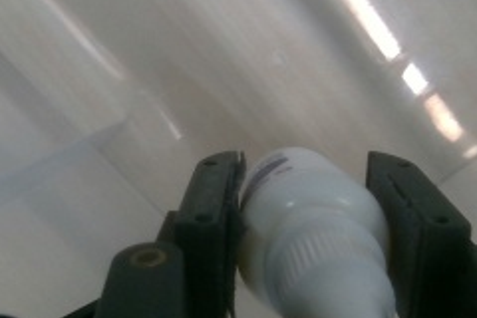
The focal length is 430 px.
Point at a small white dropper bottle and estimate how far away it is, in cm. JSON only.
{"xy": [313, 249], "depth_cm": 7.3}
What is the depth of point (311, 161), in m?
0.098
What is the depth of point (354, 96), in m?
0.154
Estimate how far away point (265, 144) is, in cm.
15.8
